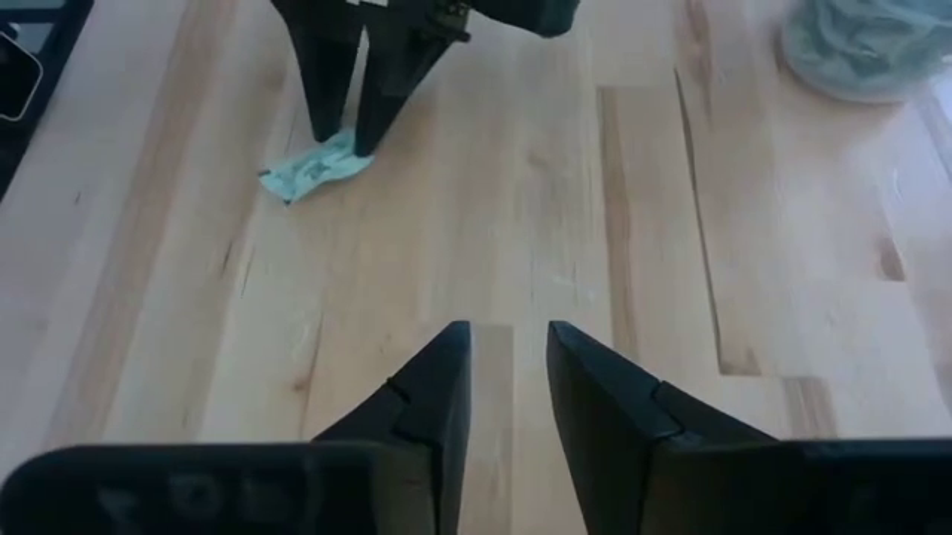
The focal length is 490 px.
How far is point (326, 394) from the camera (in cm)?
20.9
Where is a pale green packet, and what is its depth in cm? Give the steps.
Position in the image: (329, 164)
Opposite edges: (273, 193), (353, 150)
Size in the image = sqrt((353 - 273)^2 + (193 - 150)^2) = 91 px
Real size: about 4.6 cm
Distance from the camera = focal length * real size / size in the image = 490 * 4.6 / 91 = 24.8 cm
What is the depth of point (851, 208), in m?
0.227
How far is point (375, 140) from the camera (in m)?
0.242
